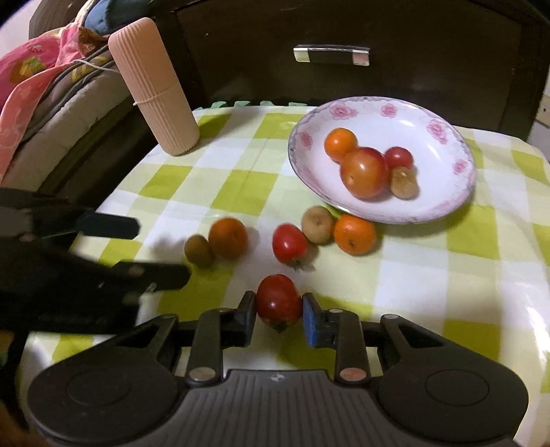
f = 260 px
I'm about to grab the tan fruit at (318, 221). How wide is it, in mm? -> 25 millimeters.
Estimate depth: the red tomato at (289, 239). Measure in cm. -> 19.2 centimeters.
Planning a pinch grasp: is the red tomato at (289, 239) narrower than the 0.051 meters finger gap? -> Yes.
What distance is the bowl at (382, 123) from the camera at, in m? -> 0.262 meters.
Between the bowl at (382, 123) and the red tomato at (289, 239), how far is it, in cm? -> 19.3 centimeters.
